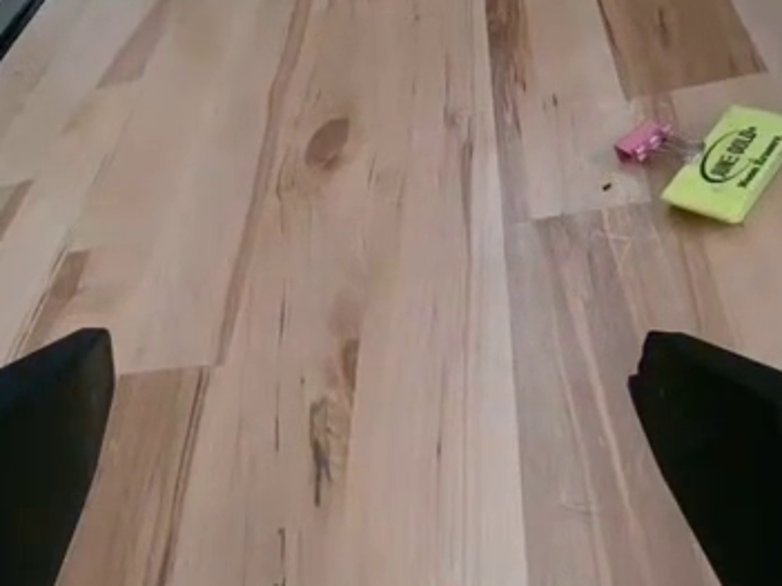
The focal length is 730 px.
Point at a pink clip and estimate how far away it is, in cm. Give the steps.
Pixel: (651, 132)
Opposite edges: (622, 156), (665, 124)
Span in pixels = √((665 - 622)² + (156 - 124)²) = 54 px
Actual span ≈ 1.8 cm
Depth = focal length · actual span / span in pixels = 730 · 1.8 / 54 = 24.3 cm
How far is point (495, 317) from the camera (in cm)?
20.6
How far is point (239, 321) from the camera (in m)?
0.240
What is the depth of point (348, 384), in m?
0.208
